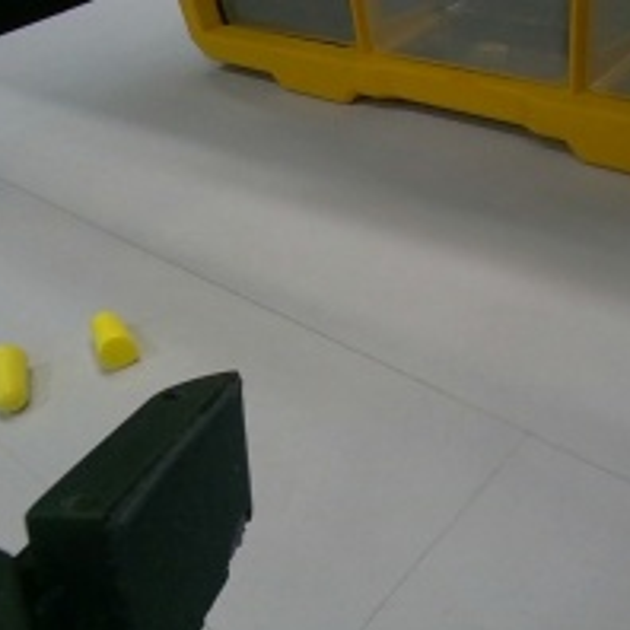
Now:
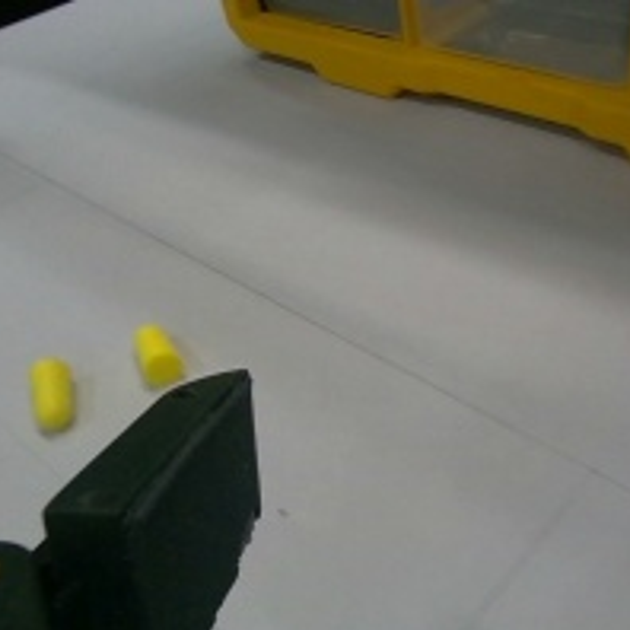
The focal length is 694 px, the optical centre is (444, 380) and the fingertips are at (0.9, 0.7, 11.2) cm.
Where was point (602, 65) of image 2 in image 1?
[544, 64]
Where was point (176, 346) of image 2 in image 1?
[132, 332]
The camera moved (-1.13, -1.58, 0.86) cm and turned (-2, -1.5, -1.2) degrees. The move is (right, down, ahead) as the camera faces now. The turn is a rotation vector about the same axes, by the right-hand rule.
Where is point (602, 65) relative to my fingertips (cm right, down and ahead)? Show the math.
Match in image 1: (544, 64)
Lens distortion: small
Corrected for the turn = (544, 64) rotated by (2, 1.5, 1.2) degrees = (571, 35)
Parallax in x = 571 − 602 = -31 px
Pixels from centre = 571 − 444 = 127 px
Depth = (focal length × move right − pixels from centre × move ahead) ÷ parallax = (694 × (-1.13) − 127 × 0.86) ÷ (-31) = (-784.22 − 109.22) ÷ (-31) = -893.44 ÷ (-31) = 28.8 cm
Right of the camera = (x − centre x) × depth ÷ focal length = (602 − 444) × 28.8 ÷ 694 = 6.6 cm
Down from the camera = (y − centre y) × depth ÷ focal length = (65 − 380) × 28.8 ÷ 694 = -13.1 cm
From the fingertips = (right, down, depth) − fingertips = (6.6, -13.1, 28.8) − (0.9, 0.7, 11.2) = (5.7, -13.8, 17.6) cm
Would the fingertips close on that exact spot? no
